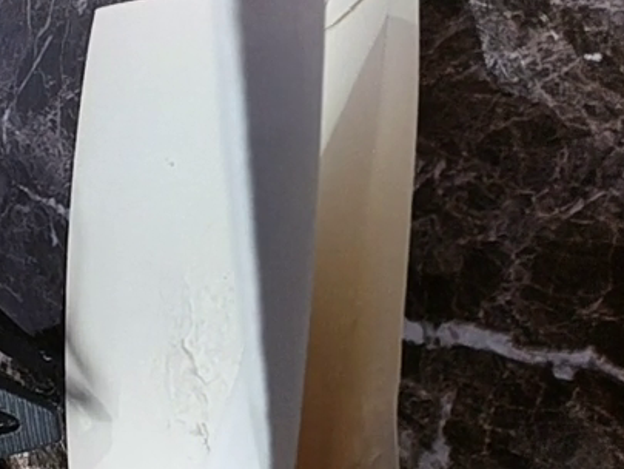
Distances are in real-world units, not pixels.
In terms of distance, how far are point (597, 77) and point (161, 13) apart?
13.7 centimetres

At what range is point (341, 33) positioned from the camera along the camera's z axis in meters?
0.12

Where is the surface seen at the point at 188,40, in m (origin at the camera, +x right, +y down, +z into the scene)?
(-0.038, -0.061, 0.155)

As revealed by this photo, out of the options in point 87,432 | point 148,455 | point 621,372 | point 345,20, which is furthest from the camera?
point 87,432

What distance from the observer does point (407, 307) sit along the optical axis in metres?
0.12

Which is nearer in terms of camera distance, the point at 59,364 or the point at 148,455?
the point at 148,455

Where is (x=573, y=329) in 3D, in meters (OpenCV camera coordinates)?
(0.051, 0.018, 0.093)

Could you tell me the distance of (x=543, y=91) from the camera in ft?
0.31

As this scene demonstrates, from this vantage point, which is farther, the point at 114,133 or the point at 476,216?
the point at 114,133

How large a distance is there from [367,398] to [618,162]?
0.246 feet

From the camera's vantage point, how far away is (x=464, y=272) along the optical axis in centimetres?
10.7

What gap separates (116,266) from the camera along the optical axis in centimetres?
17.8

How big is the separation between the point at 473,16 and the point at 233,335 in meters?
0.10

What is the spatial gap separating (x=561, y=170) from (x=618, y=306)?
0.03m

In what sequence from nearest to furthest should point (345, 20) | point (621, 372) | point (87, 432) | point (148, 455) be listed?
point (621, 372), point (345, 20), point (148, 455), point (87, 432)

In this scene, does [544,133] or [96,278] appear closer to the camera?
[544,133]

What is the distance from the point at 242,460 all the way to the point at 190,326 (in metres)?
0.04

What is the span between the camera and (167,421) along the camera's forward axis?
0.535ft

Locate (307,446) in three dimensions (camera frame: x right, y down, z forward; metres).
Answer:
(-0.001, 0.052, 0.123)

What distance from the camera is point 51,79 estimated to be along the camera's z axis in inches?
8.36

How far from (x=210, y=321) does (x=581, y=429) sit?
10.2 centimetres

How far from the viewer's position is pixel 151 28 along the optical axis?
16.7 cm

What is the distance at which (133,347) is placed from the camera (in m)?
0.17
